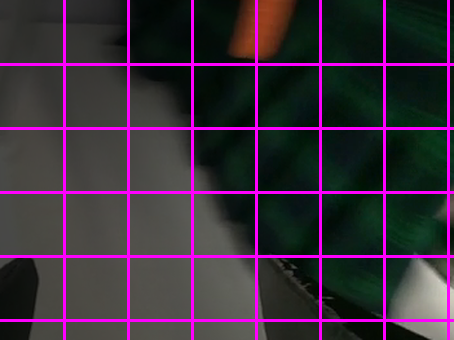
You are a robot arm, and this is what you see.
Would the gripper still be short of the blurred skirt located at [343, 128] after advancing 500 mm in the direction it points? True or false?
false
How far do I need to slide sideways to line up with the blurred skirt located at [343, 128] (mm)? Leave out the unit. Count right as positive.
+181
